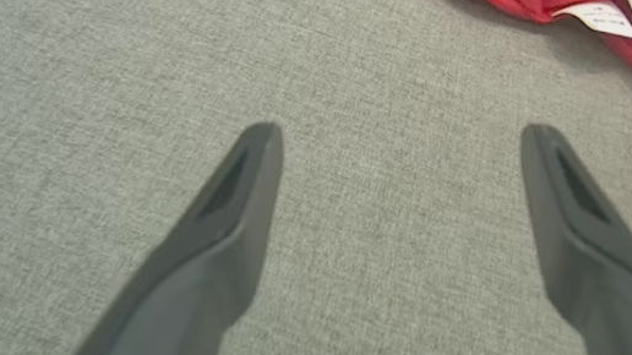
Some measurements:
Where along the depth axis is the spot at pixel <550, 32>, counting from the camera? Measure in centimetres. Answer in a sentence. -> The depth is 24.4 cm.
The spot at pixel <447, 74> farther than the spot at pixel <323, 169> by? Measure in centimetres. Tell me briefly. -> by 3.1 cm
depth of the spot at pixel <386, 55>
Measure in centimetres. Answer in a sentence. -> The depth is 22.0 cm.
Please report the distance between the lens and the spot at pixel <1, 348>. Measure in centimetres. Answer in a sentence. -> The spot at pixel <1, 348> sits about 15.4 cm away.
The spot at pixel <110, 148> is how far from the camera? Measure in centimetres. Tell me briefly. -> 18.3 cm, roughly.
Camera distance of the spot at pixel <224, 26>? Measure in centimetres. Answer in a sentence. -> I'd say 21.6 cm.
